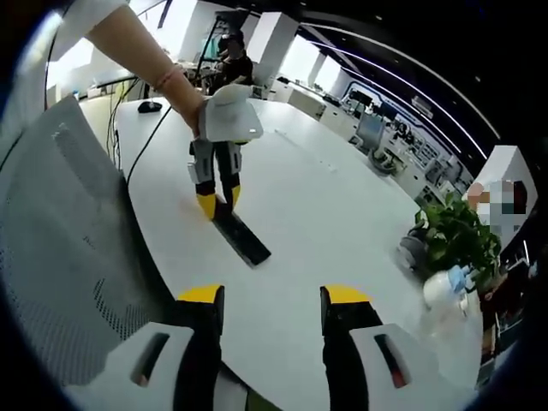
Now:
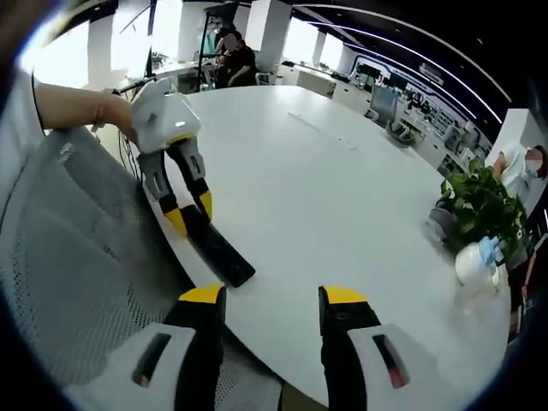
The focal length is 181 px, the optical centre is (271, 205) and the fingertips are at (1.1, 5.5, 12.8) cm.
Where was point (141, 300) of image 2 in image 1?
[108, 295]
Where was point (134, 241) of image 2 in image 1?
[110, 230]
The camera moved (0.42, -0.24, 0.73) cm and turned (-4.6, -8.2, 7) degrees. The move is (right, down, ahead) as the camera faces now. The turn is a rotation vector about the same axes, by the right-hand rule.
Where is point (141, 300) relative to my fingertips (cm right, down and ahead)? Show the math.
Same point in image 1: (108, 295)
Lens distortion: too large to triangulate
Estimated depth ≈ 16.7 cm
Right of the camera ≈ -17.0 cm
Down from the camera ≈ 12.5 cm
Offset = (right, down, depth) - fingertips = (-17.0, 12.5, 16.7) - (1.1, 5.5, 12.8) = (-18.1, 7.0, 3.9) cm
Would closing now pinch that exact spot? no
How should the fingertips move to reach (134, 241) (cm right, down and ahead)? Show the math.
Same point in image 1: (110, 230)
Lens distortion: too large to triangulate
Estimated depth ≈ 21.9 cm
Right of the camera ≈ -21.3 cm
Down from the camera ≈ 5.6 cm
Offset = (right, down, depth) - fingertips = (-21.3, 5.6, 21.9) - (1.1, 5.5, 12.8) = (-22.4, 0.1, 9.1) cm
Would closing now pinch that exact spot? no
